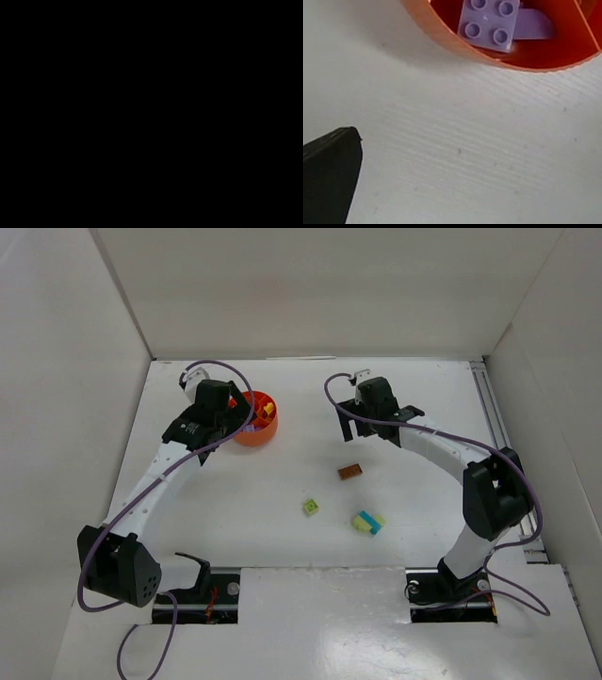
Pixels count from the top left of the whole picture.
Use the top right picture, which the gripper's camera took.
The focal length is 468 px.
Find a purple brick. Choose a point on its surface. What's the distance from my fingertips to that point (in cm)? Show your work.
Where the fingertips would meet: pixel (495, 137), depth ≈ 14.9 cm
Purple brick: pixel (492, 19), depth ≈ 26.0 cm
Ahead = object depth - fingertip depth = 26.0 - 14.9 = 11.1 cm
Right of the fingertips ≈ -0.6 cm
Down from the fingertips ≈ -5.3 cm
Straight-line distance = √(ahead² + right² + down²) = √(11.1² + (-0.6)² + (-5.3)²) = 12.3 cm
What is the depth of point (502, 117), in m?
0.350
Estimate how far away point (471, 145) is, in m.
0.343
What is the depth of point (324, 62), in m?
0.301
